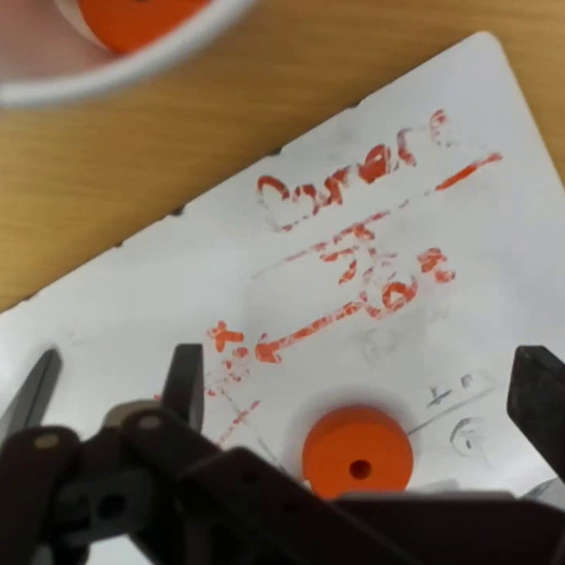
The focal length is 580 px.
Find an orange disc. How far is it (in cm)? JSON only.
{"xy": [358, 457], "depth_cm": 18.9}
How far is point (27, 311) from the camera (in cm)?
18.8
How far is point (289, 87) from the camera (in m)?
0.175
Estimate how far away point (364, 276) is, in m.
0.183
